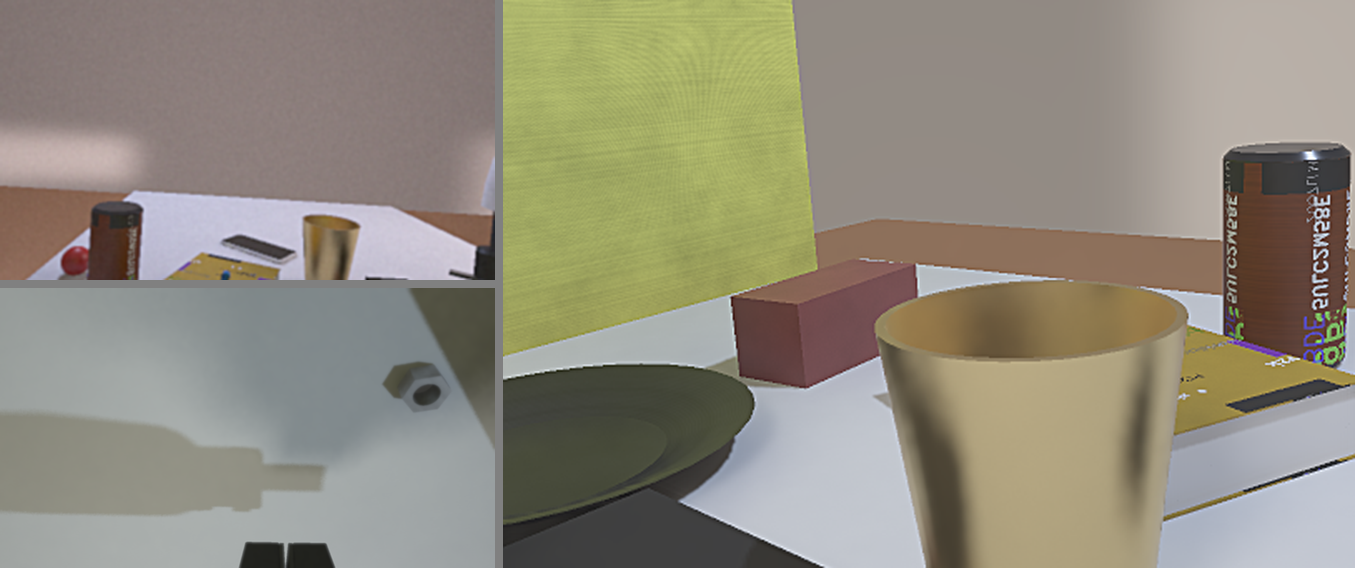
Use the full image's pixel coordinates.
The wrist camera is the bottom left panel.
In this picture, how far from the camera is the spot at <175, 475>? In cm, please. around 12.4 centimetres
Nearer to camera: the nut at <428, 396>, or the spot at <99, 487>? the nut at <428, 396>
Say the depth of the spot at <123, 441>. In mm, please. around 115 millimetres
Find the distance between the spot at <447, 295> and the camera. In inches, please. around 3.4 inches
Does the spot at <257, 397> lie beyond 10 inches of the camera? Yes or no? no
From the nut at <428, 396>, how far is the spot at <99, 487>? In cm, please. around 9.8 centimetres
